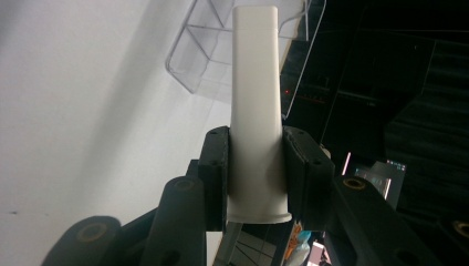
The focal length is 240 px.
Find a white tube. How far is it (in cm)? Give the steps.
Pixel: (258, 206)
Edge pixels: (231, 115), (280, 115)
Apparent size = 280 - 231 = 49 px
Real size ≈ 1.7 cm
Depth = focal length · real size / apparent size = 240 · 1.7 / 49 = 8.3 cm
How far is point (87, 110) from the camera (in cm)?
15.3
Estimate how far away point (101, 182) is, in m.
0.177
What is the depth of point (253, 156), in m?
0.080
